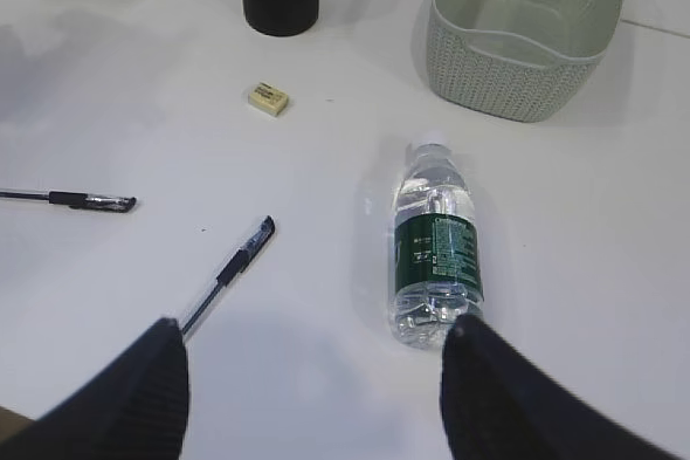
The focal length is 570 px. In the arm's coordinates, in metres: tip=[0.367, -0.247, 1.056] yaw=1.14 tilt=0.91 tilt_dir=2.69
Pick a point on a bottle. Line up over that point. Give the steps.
Bottle: pixel (436, 260)
Spot straight below the gripper: (295, 457)
Offset right in the image ≈ 0.096 m
Offset up in the image ≈ 0.115 m
Image right, in the arm's axes = (cos(yaw), sin(yaw)) = (cos(1.14), sin(1.14)) = (0.418, 0.909)
Image up, in the arm's axes = (-sin(yaw), cos(yaw)) = (-0.909, 0.418)
Move = offset right × image right + offset up × image up = 0.096 × (0.418, 0.909) + 0.115 × (-0.909, 0.418) = (-0.064, 0.135) m
New position = tip + move = (0.367, -0.247) + (-0.064, 0.135) = (0.303, -0.112) m
Length of the move = √((-0.064)² + 0.135²) = 0.149 m
Lined up before moving (within 0.02 m)? 0.149 ≥ 0.02, so no
